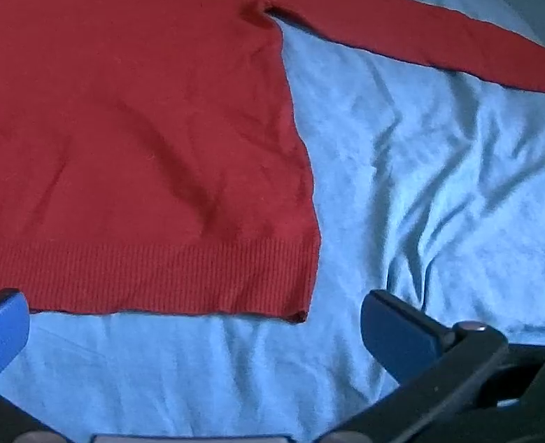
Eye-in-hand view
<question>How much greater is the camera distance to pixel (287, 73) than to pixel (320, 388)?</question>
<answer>It's 21.4 cm farther away.</answer>
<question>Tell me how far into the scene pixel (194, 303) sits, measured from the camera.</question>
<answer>Its depth is about 33.5 cm.</answer>
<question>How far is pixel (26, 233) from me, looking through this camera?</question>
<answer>35.1 cm from the camera.</answer>
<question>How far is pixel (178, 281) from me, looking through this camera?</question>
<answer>It's 34.4 cm away.</answer>
